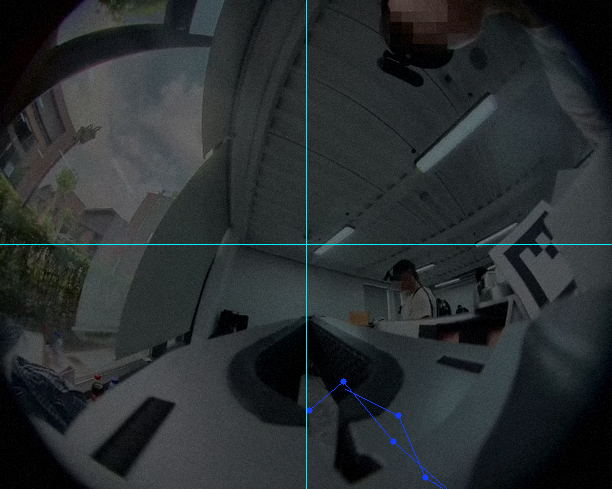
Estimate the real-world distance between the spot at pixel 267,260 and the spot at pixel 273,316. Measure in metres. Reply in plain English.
1.45 m or so.
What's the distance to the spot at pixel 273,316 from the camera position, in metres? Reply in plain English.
That's 3.24 m.
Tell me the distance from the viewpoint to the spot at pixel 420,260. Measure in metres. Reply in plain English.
I'd estimate 3.69 m.
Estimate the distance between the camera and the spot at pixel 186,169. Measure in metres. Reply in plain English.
Around 0.78 m.
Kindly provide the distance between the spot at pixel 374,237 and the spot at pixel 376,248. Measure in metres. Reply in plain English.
Roughly 0.55 m.
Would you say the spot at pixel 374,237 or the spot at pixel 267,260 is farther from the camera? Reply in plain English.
The spot at pixel 267,260 is the more distant one.
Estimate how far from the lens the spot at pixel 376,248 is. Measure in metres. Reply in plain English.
3.46 m.
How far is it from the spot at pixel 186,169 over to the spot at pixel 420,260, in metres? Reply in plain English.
Around 5.28 m.
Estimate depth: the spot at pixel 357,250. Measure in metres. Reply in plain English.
Close to 3.64 m.
